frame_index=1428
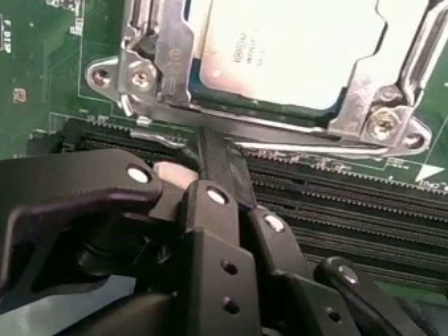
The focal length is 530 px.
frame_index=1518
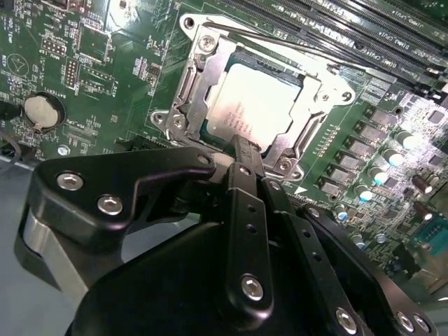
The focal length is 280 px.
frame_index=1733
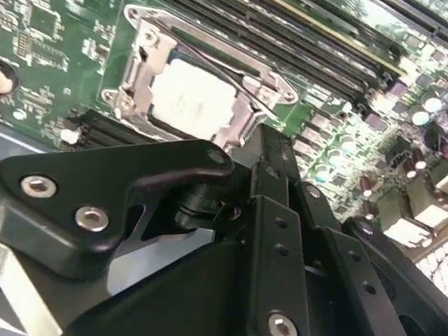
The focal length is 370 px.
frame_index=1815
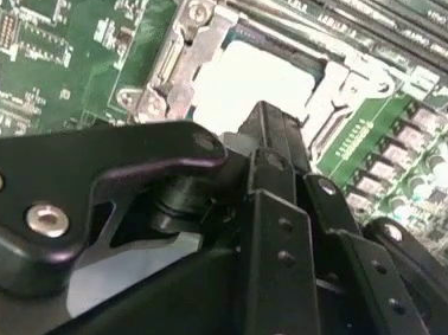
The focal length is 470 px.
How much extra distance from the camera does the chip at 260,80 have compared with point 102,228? Approximately 96 mm.
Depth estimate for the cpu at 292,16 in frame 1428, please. Approximately 137 mm.
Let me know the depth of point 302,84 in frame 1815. Approximately 190 mm.
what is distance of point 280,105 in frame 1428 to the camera Approximately 152 mm.
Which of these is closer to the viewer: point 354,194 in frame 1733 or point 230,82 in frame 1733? Point 230,82 in frame 1733.
